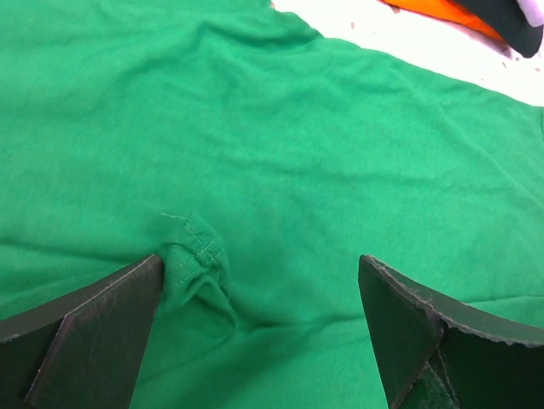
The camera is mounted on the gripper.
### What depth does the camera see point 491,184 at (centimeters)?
29.9

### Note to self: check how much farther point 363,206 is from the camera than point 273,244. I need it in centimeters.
3.6

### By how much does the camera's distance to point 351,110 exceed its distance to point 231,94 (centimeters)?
4.1

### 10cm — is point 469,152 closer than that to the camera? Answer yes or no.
No.

